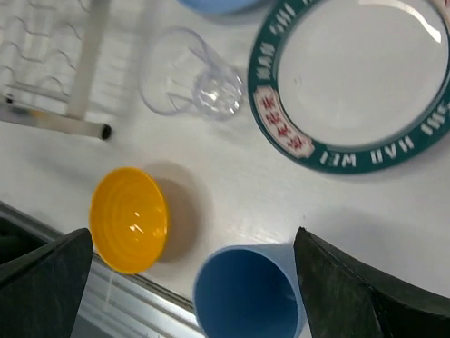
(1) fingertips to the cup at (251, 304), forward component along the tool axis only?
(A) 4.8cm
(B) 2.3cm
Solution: (A)
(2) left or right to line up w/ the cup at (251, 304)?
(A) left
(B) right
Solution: (B)
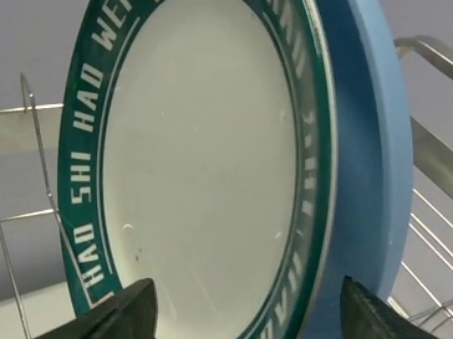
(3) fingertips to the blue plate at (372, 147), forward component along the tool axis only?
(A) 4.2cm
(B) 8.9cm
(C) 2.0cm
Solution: (C)
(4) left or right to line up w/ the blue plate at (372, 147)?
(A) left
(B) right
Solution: (B)
